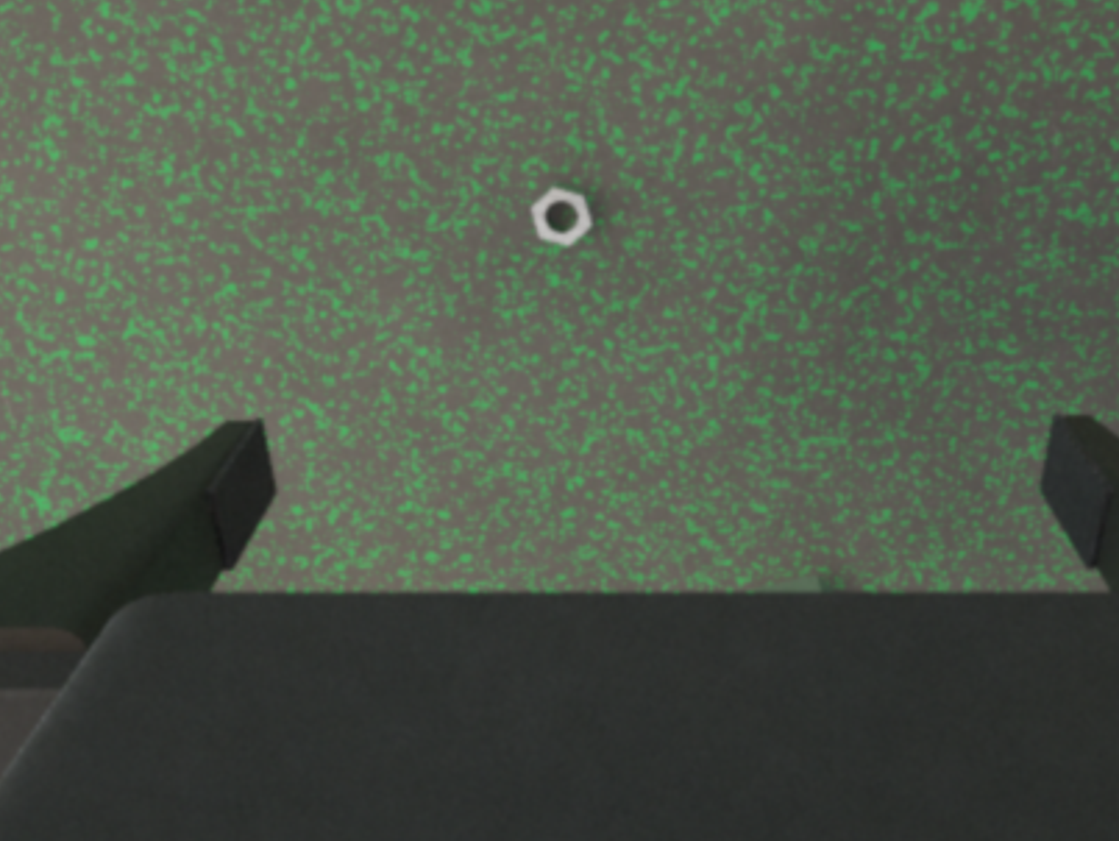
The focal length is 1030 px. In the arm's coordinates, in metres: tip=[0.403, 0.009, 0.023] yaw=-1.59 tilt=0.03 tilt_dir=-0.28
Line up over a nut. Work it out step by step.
Nut: at (549, 224)
Going straight down, the gripper lands at: (648, 206)
Gap right in the picture ≈ -0.024 m
Gap up in the picture ≈ -0.002 m
Picture right, in the arm's axes = (cos(yaw), sin(yaw)) = (cos(-1.59), sin(-1.59)) = (-0.019, -1.000)
Picture up, in the arm's axes = (-sin(yaw), cos(yaw)) = (1.000, -0.019)
Move = gap right * picture right + gap up * picture up = -0.024 * (-0.019, -1.000) + (-0.002) * (1.000, -0.019) = (-0.002, 0.024) m
New position = tip + move = (0.403, 0.009) + (-0.002, 0.024) = (0.401, 0.033) m
Length of the move = sqrt((-0.002)^2 + 0.024^2) = 0.024 m
Lined up before the move (within 0.02 m)? 0.024 >= 0.02, so no
